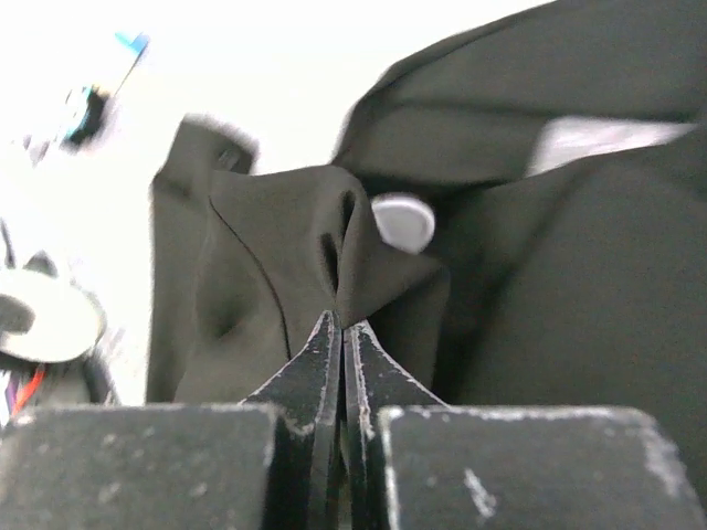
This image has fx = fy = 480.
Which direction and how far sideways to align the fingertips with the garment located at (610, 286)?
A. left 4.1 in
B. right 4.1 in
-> B.
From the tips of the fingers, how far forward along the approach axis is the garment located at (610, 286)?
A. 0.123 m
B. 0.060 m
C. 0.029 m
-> C.
